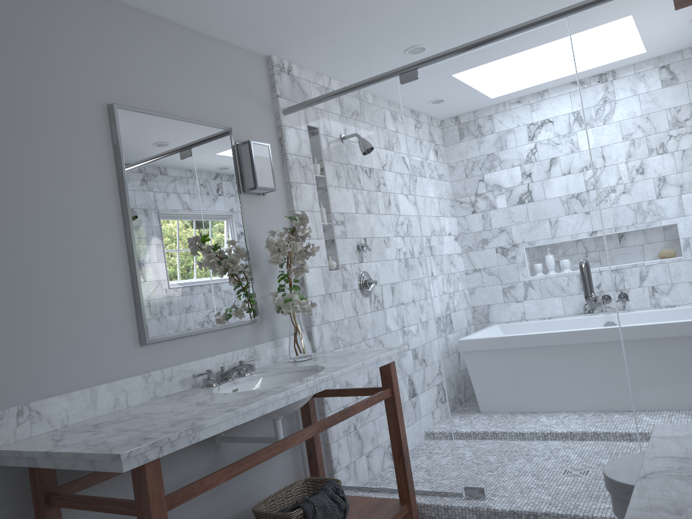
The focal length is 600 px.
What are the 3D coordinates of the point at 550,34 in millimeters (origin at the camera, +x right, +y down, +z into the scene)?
(2248, -2470, 6589)

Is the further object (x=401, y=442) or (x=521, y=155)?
(x=521, y=155)

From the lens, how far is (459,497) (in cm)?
291

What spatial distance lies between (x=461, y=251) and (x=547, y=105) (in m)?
2.07

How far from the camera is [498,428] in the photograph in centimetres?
536

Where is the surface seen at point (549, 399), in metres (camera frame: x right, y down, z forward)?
(1.85, 1.27, 5.47)

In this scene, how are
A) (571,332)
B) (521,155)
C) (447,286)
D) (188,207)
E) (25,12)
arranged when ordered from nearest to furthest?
(25,12), (188,207), (571,332), (447,286), (521,155)

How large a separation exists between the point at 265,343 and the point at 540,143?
5260mm

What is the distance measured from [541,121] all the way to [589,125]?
558 mm

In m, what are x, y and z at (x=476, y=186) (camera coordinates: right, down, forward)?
(1.61, -0.90, 7.36)

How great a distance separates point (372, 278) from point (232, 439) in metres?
3.80

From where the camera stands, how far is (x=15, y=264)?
79.1 inches

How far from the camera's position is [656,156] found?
21.2 feet

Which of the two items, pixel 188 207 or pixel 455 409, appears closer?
pixel 188 207

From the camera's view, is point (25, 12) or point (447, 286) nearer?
point (25, 12)

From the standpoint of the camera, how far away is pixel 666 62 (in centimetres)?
683

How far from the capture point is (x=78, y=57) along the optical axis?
2.34 metres

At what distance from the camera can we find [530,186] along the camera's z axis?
22.8 ft

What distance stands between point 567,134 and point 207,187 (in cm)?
542

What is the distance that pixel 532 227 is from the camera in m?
6.75

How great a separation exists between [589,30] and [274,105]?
5.42m

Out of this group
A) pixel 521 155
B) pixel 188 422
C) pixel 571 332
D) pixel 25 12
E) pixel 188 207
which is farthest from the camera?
pixel 521 155

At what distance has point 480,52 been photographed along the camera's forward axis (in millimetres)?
6858
